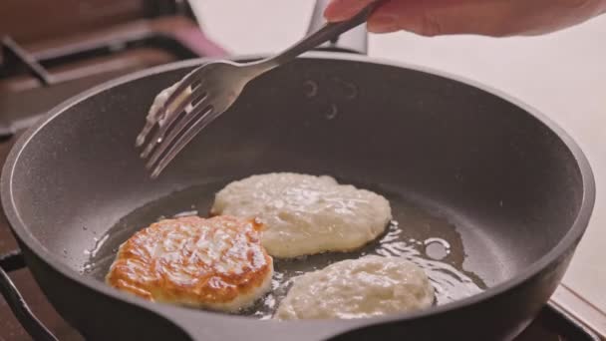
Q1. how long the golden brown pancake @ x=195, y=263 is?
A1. Somewhere around 6.7 centimetres.

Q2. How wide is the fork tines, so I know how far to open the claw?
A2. Somewhere near 2.2 centimetres.

